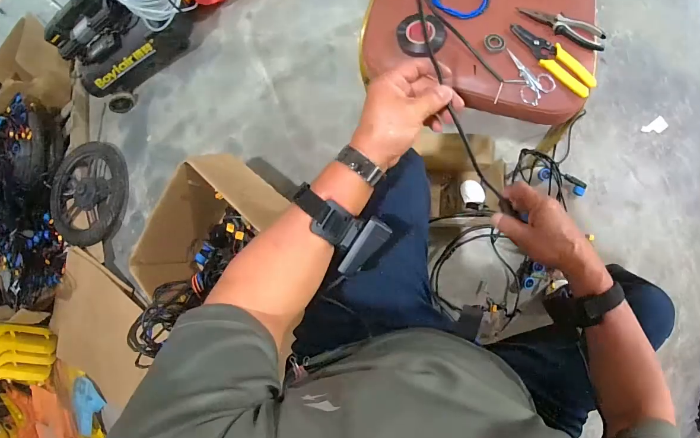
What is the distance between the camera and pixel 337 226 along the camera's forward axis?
1.204 feet

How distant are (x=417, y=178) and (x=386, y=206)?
0.065 m

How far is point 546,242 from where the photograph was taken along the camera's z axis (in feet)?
1.226

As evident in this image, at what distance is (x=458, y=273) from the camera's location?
91.6cm

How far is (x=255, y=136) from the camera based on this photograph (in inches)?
42.11

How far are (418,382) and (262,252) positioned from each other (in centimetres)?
19.5

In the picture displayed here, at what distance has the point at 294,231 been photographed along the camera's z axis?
1.185ft

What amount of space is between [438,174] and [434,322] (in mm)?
514

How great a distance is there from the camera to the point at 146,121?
3.911ft

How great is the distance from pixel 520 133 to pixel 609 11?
0.564 m

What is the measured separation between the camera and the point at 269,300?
13.91 inches

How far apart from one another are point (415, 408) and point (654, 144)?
1.065 m

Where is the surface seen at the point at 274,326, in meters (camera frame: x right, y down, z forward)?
(-0.081, 0.108, 0.360)

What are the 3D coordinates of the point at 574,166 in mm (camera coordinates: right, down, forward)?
(602, -142, 845)

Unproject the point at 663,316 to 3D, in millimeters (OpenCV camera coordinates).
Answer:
(462, 162, 386)

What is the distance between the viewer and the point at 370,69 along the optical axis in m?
0.535

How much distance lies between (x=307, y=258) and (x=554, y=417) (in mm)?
433

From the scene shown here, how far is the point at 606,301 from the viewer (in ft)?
1.073
